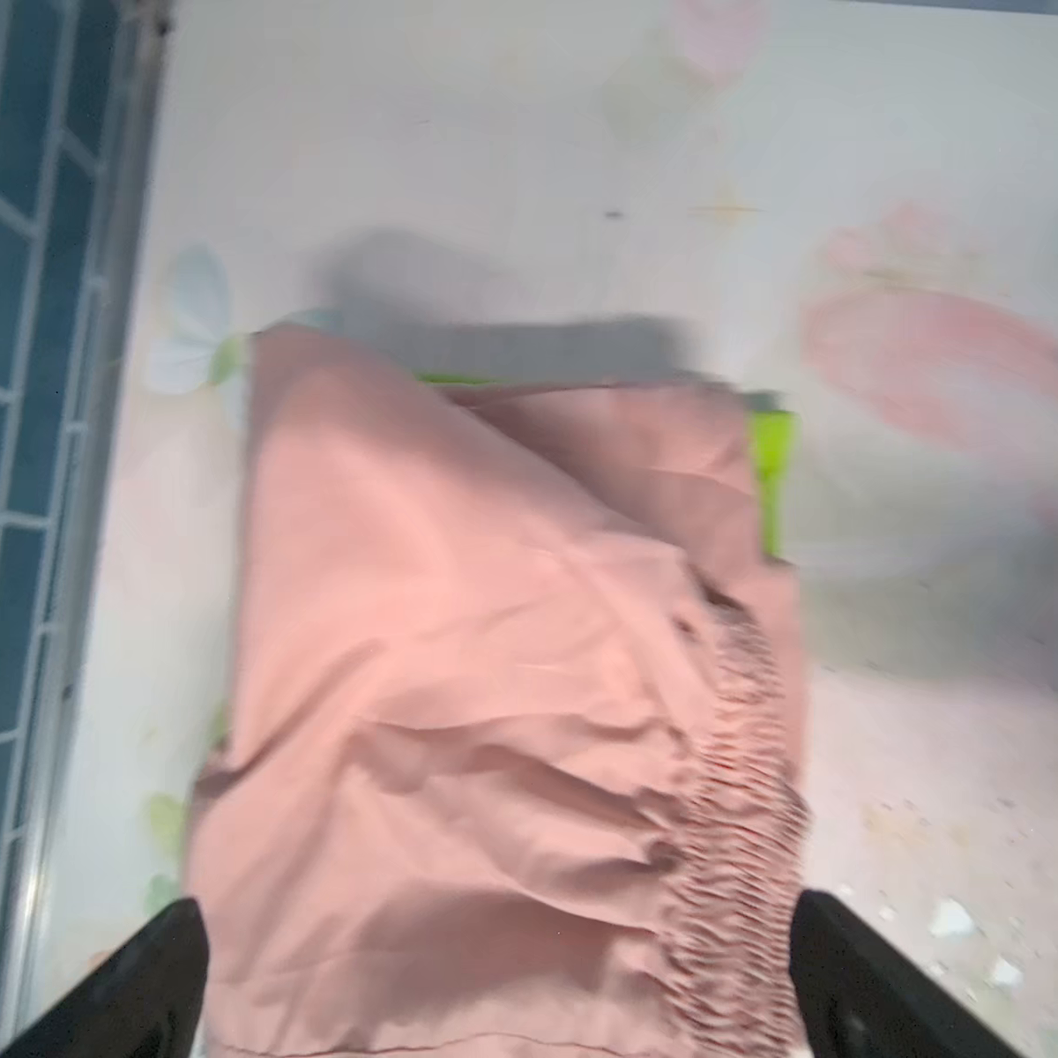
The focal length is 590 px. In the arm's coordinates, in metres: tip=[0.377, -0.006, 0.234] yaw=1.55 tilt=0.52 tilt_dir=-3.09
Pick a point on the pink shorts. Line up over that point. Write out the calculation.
Pink shorts: pixel (450, 686)
Spot straight below the gripper: (505, 715)
Offset right in the picture ≈ -0.025 m
Offset up in the picture ≈ 0.011 m
Picture right, in the arm's axes = (cos(yaw), sin(yaw)) = (cos(1.55), sin(1.55)) = (0.021, 1.000)
Picture up, in the arm's axes = (-sin(yaw), cos(yaw)) = (-1.000, 0.021)
Move = offset right · picture right + offset up · picture up = -0.025 · (0.021, 1.000) + 0.011 · (-1.000, 0.021) = (-0.012, -0.025) m
Goal = tip + move = (0.377, -0.006) + (-0.012, -0.025) = (0.365, -0.031) m
Distance to move = √((-0.012)² + (-0.025)²) = 0.028 m
Lined up to begin with (within 0.02 m)? 0.028 ≥ 0.02, so no
